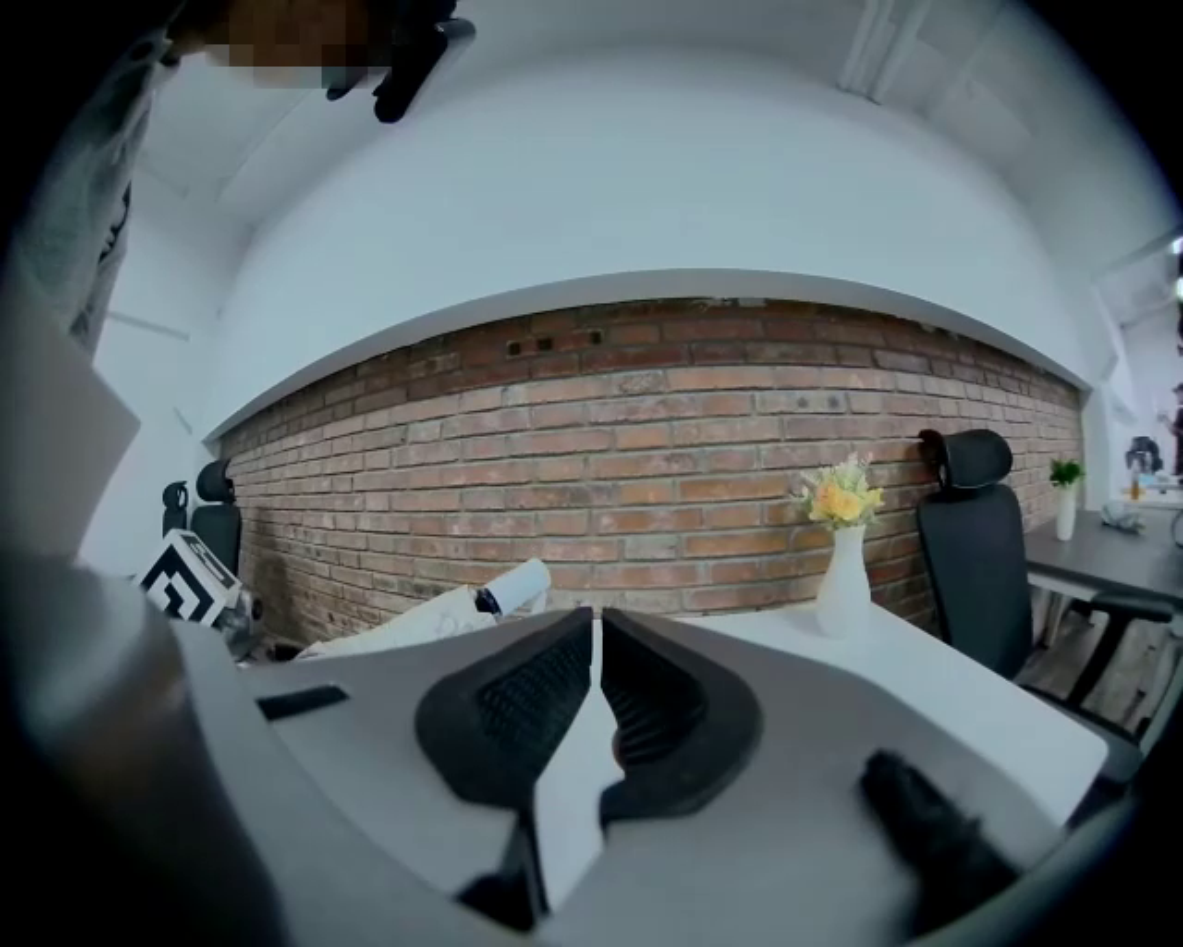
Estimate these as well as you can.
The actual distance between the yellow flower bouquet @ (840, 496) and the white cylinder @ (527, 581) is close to 46 cm.
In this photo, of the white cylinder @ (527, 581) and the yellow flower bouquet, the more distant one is the yellow flower bouquet.
